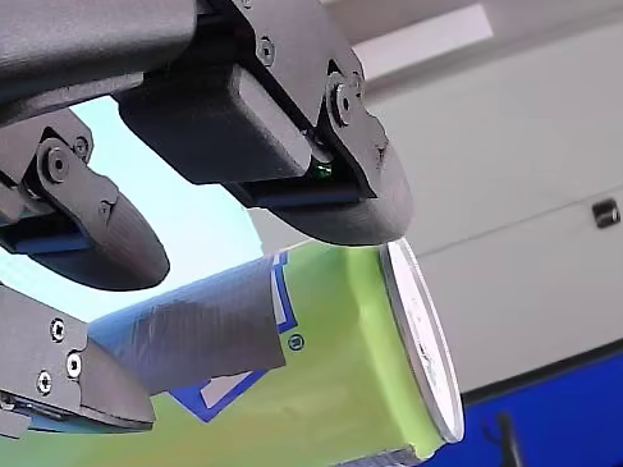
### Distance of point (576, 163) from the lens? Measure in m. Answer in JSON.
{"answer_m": 2.240}

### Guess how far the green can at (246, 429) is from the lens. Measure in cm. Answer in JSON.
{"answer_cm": 17.3}

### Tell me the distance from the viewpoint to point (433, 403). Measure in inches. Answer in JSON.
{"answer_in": 6.7}

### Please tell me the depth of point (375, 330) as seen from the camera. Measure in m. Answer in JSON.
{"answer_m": 0.169}

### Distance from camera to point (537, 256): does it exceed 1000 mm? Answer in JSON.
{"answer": true}

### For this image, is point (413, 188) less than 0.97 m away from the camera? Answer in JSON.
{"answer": false}

